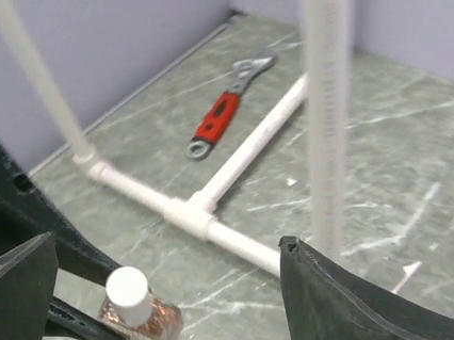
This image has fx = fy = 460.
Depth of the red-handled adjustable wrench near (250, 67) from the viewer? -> ~74.9 cm.
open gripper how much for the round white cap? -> ~1.5 cm.
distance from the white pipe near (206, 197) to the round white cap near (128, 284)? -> ~40.4 cm.
